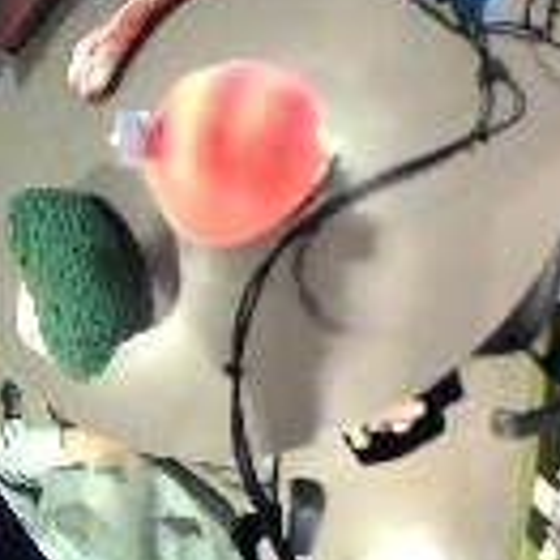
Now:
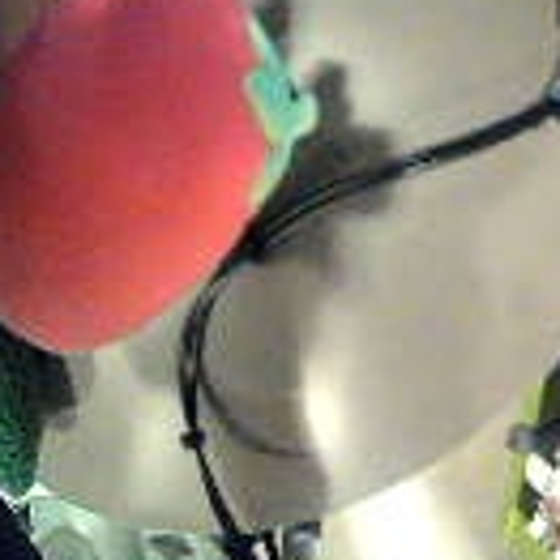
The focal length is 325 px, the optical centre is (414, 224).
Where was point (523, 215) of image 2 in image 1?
[458, 204]
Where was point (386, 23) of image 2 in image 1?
[371, 97]
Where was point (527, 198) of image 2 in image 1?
[460, 193]
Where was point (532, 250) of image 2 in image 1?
[467, 226]
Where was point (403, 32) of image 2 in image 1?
[380, 102]
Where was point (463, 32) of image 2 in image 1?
[413, 99]
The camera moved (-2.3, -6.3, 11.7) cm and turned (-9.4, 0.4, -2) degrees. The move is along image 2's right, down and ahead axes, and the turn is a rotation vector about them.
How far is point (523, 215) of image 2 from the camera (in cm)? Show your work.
Same point in image 1: (458, 204)
Lens distortion: small
Without the rotation = (458, 204) rotated by (9.4, -0.4, 2) degrees = (458, 151)
Shift in x = 458 - 523 = -65 px
Pixels from centre = 458 - 414 = 44 px
Depth = (focal length * move right - pixels from centre * move ahead) / shift = (325 * (-2.3) - 44 * 11.7) / (-65) = (-747.5 - 514.8) / (-65) = -1262.3 / (-65) = 19.4 cm
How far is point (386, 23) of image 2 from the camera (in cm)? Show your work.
Same point in image 1: (371, 97)
Lens distortion: too large to triangulate
Depth ~ 13.6 cm
